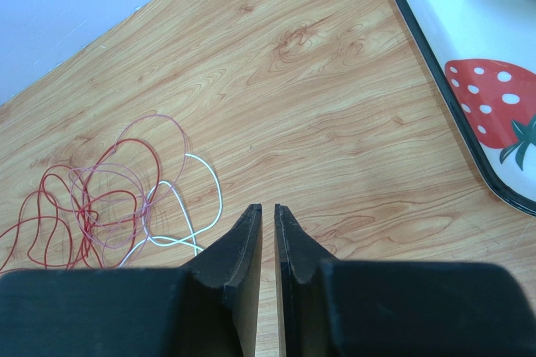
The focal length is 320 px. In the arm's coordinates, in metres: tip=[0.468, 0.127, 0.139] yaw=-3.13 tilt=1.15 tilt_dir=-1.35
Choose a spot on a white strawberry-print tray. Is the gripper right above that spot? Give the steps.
White strawberry-print tray: pixel (508, 46)
Where the gripper would land: (333, 228)
Offset right in the picture ≈ 0.131 m
Offset up in the picture ≈ 0.120 m
Picture right, in the arm's axes = (cos(yaw), sin(yaw)) = (cos(-3.13), sin(-3.13)) = (-1.000, -0.012)
Picture up, in the arm's axes = (-sin(yaw), cos(yaw)) = (0.012, -1.000)
Move = offset right × picture right + offset up × picture up = 0.131 × (-1.000, -0.012) + 0.120 × (0.012, -1.000) = (-0.130, -0.122) m
Goal = tip + move = (0.468, 0.127) + (-0.130, -0.122) = (0.338, 0.005) m
Distance to move = √((-0.130)² + (-0.122)²) = 0.178 m
Lined up (within 0.02 m)? 0.178 ≥ 0.02, so no
